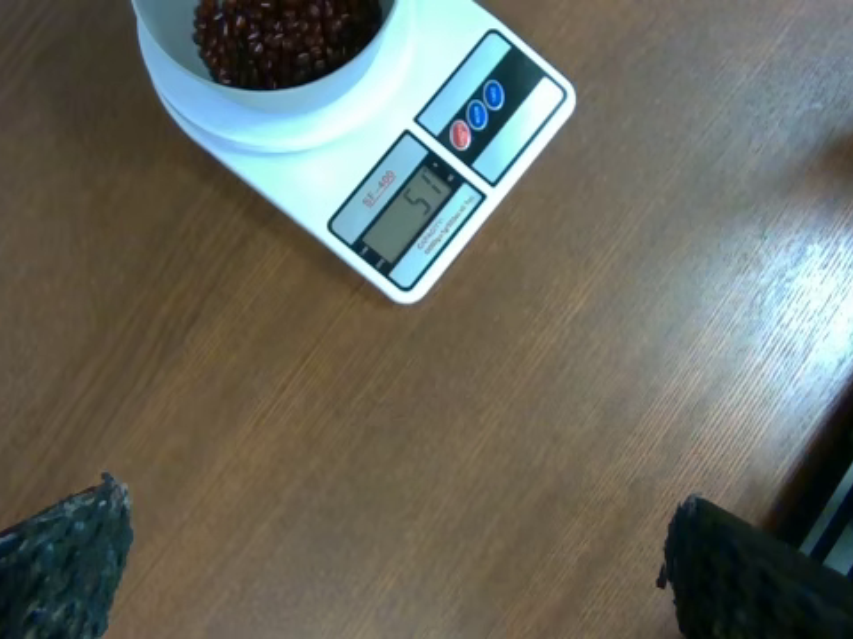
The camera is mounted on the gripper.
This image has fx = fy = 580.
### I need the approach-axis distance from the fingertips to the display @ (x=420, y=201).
23.0 centimetres

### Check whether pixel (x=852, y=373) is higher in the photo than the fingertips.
yes

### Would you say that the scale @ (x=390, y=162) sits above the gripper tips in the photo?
yes

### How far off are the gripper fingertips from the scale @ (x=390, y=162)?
23.8 centimetres

